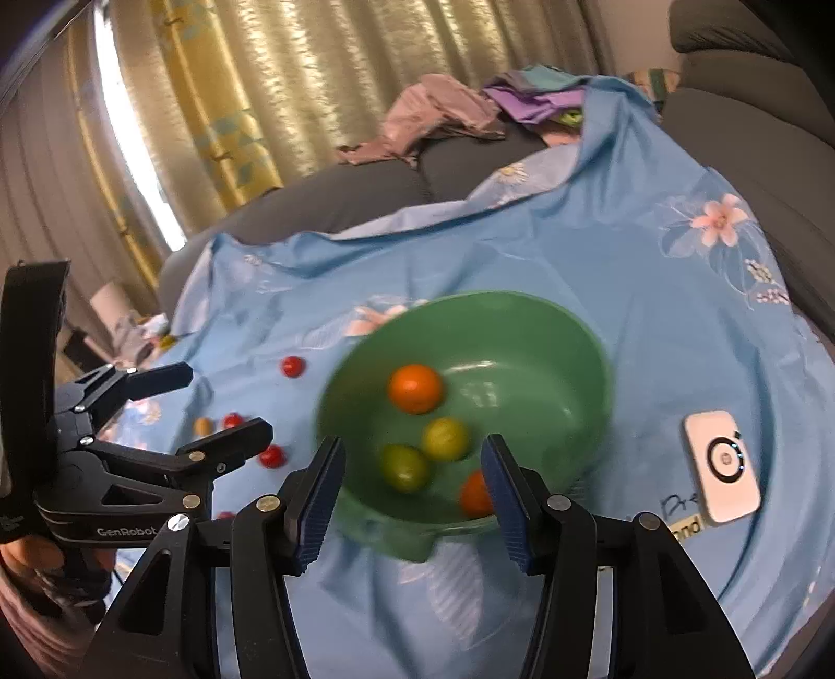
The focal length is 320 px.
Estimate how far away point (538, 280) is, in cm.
39.5
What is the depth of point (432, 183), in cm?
58.7
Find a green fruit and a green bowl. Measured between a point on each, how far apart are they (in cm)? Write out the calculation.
Green fruit: pixel (407, 470), depth ≈ 22.3 cm
Green bowl: pixel (523, 371), depth ≈ 27.3 cm
Gap across the image ≈ 12.3 cm
Depth gap = 27.3 - 22.3 = 5.0 cm
Total distance = √(gap across the image² + depth gap²) = √(12.3² + 5.0²) = 13.3 cm
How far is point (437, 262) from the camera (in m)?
0.498
